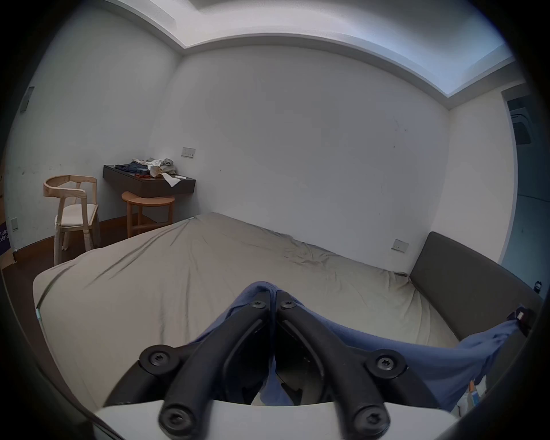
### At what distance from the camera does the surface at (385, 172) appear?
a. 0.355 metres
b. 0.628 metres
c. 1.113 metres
c.

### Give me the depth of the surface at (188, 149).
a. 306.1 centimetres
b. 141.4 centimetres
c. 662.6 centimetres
b.

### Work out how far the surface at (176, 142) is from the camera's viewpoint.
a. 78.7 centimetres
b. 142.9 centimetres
b.

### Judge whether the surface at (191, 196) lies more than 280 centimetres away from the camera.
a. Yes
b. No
b.

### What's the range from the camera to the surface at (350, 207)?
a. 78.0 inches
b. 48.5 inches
b.

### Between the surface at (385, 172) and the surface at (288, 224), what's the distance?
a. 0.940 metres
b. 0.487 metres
a.

